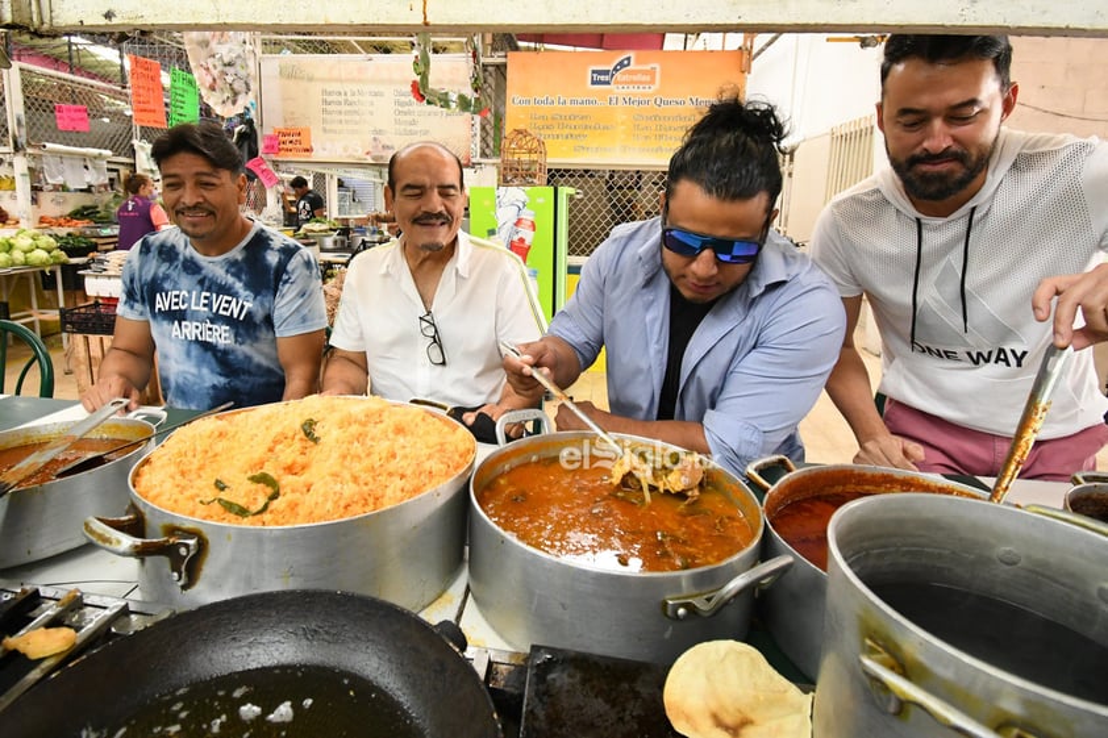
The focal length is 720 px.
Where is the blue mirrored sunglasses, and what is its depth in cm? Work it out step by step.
Position in the image: (713, 244)
Opposite edges: (662, 238), (758, 251)
Apparent size = sqrt((758 - 662)**2 + (251 - 238)**2) = 97 px
Real size ~ 15.4 cm
Distance from the camera = focal length * real size / apparent size = 720 * 15.4 / 97 = 114.3 cm
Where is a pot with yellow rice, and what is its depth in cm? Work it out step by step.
Position in the image: (300, 504)
Opposite edges: (84, 525), (463, 486)
Apparent size = sqrt((463 - 84)**2 + (525 - 486)**2) = 381 px
Real size ~ 43.5 cm
Distance from the camera = focal length * real size / apparent size = 720 * 43.5 / 381 = 82.2 cm
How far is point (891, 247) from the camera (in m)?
1.44
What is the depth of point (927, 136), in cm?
120.7
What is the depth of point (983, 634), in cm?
54.2
